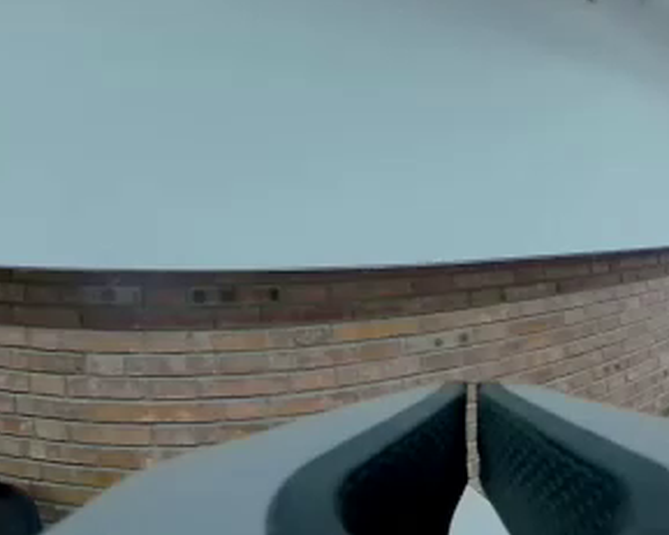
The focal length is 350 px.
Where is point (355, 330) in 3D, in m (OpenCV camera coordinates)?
(0.054, 0.174, 0.994)

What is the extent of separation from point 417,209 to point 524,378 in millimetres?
674

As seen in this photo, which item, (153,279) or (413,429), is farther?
(153,279)

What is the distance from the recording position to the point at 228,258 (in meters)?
0.838

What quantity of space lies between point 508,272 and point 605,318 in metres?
0.504

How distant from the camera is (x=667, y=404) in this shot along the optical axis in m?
1.073

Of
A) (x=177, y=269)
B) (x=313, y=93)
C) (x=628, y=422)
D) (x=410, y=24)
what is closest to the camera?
(x=628, y=422)

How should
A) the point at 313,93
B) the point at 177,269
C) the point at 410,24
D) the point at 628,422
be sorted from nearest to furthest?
the point at 628,422
the point at 177,269
the point at 313,93
the point at 410,24

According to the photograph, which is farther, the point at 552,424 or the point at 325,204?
the point at 325,204

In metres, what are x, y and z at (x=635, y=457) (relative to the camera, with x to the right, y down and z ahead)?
(0.056, 0.043, 0.050)

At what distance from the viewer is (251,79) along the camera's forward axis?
89.1cm

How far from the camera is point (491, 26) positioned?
3.404ft

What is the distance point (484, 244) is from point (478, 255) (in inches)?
1.66

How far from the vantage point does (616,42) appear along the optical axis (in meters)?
1.166

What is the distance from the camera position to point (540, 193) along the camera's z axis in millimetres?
969

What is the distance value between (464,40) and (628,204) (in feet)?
3.028

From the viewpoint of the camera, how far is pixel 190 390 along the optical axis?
0.927 m

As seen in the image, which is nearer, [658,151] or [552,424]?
[552,424]

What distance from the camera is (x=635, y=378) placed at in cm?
107.1

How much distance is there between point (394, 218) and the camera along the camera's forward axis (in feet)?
2.937

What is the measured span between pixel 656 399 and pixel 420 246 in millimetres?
1318

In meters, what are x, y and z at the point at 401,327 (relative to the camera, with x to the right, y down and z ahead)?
(0.187, 0.177, 1.008)

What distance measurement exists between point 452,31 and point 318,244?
88.5 cm
